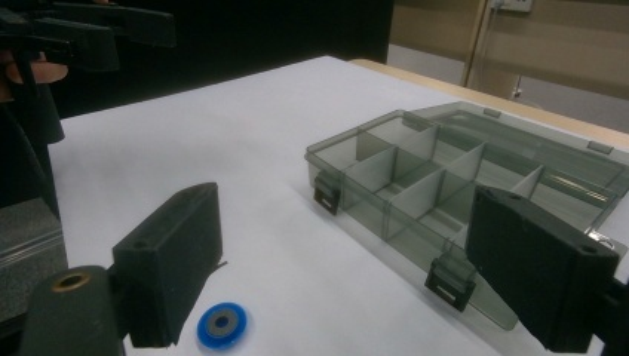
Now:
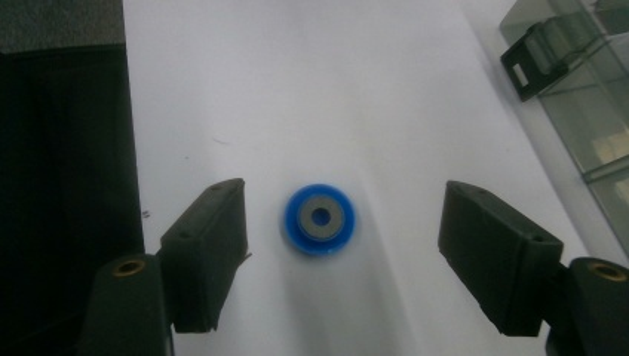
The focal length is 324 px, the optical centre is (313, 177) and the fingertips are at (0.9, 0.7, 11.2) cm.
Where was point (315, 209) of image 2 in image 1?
[220, 317]
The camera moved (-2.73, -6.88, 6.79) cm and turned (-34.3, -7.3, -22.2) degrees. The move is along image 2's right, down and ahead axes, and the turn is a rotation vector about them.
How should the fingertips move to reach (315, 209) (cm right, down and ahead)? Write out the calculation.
Same point in image 1: (220, 317)
Lens distortion: small
Corrected for the turn = (220, 317) rotated by (34.3, 7.3, 22.2) degrees = (260, 83)
Disparity in y = 83 - 209 = -126 px
Pixels from centre = 83 - 177 = -94 px
Depth = (focal length * move down - pixels from centre * move ahead) / disparity = (324 * (-6.88) - (-94) * 6.79) / (-126) = (-2229.12 - (-638.26)) / (-126) = -1590.86 / (-126) = 12.6 cm
Right of the camera = (x - centre x) * depth / focal length = (315 - 313) * 12.6 / 324 = 0.1 cm
Down from the camera = (y - centre y) * depth / focal length = (209 - 177) * 12.6 / 324 = 1.2 cm
Offset = (right, down, depth) - fingertips = (0.1, 1.2, 12.6) - (0.9, 0.7, 11.2) = (-0.8, 0.5, 1.4) cm
Between the fingers? maybe
